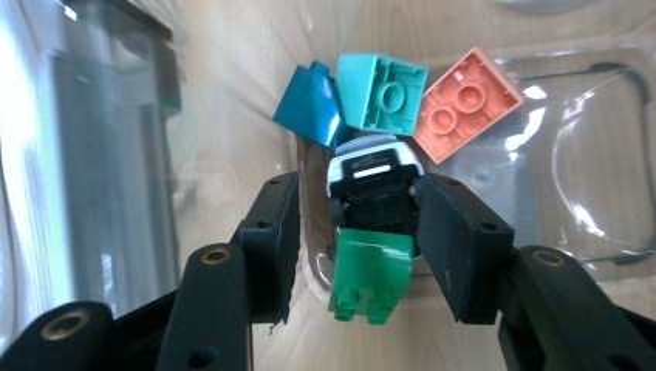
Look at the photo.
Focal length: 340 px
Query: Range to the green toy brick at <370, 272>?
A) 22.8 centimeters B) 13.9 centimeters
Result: B)
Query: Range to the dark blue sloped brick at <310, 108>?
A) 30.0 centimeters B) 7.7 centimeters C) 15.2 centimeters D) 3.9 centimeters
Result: C)
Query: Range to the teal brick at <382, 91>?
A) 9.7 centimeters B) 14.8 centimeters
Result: B)
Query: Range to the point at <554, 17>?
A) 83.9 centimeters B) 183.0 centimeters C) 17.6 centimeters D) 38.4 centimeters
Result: C)
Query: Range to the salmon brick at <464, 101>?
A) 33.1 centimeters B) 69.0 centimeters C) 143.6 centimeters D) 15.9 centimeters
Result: D)
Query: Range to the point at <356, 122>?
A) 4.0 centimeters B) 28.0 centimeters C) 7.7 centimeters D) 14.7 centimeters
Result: D)
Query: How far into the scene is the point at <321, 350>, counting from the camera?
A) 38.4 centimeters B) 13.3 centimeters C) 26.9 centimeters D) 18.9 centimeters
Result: D)
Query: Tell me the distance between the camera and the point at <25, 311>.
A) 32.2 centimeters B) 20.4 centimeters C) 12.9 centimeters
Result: B)
